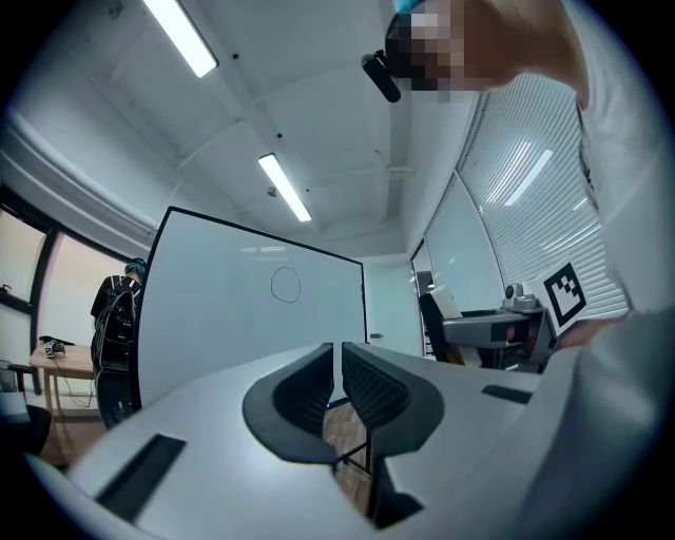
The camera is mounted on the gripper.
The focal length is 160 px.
How much is the width of the drawn circle at column 285, row 285? (Unit: centimetres)
=> Around 14 cm.
